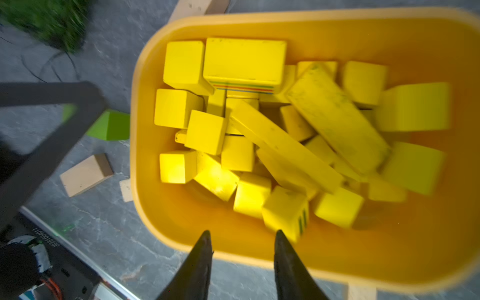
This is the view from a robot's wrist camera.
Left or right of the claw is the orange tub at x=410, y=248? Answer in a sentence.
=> The answer is right.
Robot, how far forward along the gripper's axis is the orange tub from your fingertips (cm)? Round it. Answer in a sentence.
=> It's 2 cm.
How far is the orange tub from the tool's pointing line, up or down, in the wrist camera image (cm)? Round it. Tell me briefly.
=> 4 cm down relative to the gripper axis.
